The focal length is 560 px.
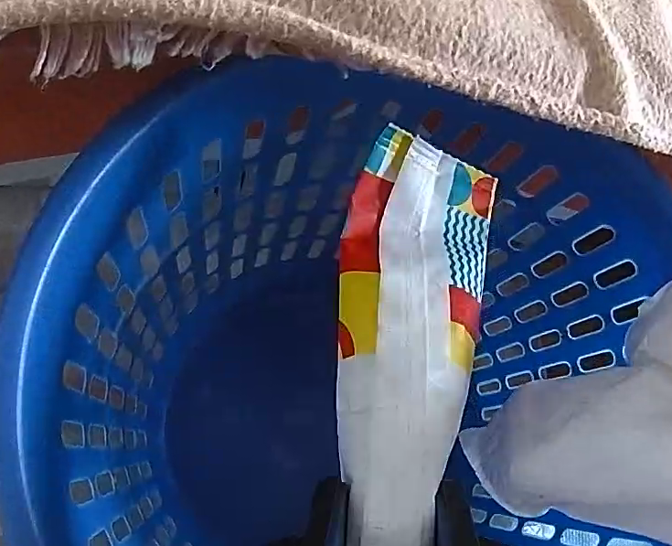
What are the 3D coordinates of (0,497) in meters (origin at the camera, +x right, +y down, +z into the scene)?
(-0.078, 0.047, 0.104)

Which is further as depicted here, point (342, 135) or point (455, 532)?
point (342, 135)

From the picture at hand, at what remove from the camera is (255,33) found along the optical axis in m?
0.089

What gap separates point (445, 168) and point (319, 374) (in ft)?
0.728

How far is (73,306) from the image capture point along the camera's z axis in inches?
5.67

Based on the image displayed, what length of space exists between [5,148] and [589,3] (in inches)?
7.97

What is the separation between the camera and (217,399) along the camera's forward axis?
1.089 feet

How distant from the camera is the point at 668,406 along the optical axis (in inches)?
4.35

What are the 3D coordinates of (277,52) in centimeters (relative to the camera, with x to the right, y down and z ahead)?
(-1.1, -4.2, 10.1)

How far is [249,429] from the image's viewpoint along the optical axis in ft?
1.079

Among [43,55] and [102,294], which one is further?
[102,294]

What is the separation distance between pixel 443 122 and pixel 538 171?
43mm

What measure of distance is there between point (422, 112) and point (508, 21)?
0.090 meters

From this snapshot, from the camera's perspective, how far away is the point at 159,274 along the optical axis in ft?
0.720

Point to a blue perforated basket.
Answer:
(165, 362)

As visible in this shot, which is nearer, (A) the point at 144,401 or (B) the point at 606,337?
(B) the point at 606,337

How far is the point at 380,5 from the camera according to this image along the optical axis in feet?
0.315

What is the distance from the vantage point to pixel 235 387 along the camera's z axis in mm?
335
